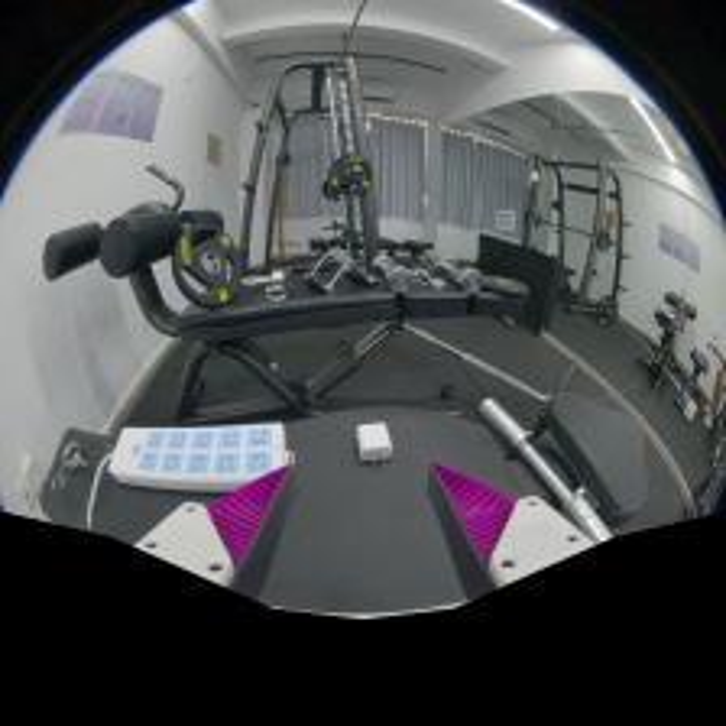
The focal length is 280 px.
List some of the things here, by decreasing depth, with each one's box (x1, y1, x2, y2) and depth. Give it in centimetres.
1. gray curtain: [441, 133, 528, 233]; 388.6 cm
2. gray curtain: [285, 117, 425, 220]; 350.4 cm
3. black weight bench: [45, 211, 522, 425]; 76.5 cm
4. white power adapter: [357, 421, 392, 463]; 37.6 cm
5. white power strip: [110, 425, 292, 493]; 32.7 cm

